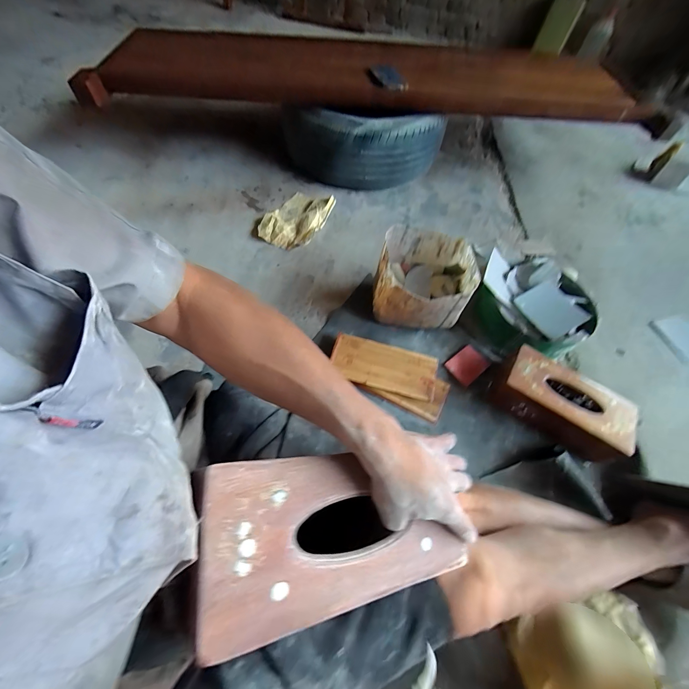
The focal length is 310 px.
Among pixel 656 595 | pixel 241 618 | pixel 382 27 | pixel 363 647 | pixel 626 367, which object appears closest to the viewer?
pixel 241 618

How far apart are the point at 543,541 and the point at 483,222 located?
97.1cm

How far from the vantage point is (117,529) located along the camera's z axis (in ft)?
0.495

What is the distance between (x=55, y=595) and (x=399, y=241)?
794mm

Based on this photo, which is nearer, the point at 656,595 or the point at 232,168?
the point at 656,595

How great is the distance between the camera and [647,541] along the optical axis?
1.494 feet

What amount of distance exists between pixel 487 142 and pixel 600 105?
14.67 inches

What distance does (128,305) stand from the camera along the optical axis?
23.3cm

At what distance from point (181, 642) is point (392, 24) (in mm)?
2683

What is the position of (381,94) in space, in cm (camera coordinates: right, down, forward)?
(11.4, -77.5, 95.3)

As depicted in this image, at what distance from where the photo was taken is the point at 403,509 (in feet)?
0.892

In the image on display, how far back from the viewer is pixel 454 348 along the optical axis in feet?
2.580

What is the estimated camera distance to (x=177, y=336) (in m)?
0.281

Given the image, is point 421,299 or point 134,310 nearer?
point 134,310

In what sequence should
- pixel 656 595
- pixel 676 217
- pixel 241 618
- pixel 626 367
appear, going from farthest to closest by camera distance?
pixel 676 217 → pixel 626 367 → pixel 656 595 → pixel 241 618

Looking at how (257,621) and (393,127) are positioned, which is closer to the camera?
(257,621)

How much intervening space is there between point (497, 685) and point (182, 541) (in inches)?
23.99

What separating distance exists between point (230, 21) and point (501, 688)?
3.098m

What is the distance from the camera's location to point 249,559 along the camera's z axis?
0.228 meters

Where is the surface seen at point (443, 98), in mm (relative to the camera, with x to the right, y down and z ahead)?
(311, -775, 970)

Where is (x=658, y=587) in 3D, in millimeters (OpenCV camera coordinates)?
(514, 399, 503)

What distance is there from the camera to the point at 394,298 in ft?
2.319

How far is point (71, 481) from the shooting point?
140 mm
